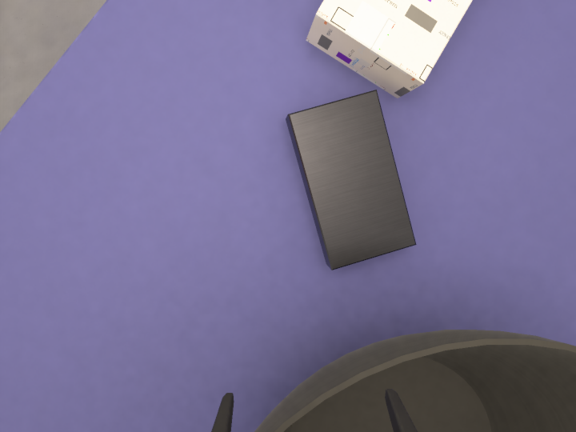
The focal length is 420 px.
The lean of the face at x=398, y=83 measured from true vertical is 0 degrees.
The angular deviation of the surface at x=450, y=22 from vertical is 90 degrees.
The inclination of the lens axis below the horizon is 83 degrees.
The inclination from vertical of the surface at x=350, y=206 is 90 degrees.
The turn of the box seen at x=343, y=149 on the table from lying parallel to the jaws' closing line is 75 degrees.
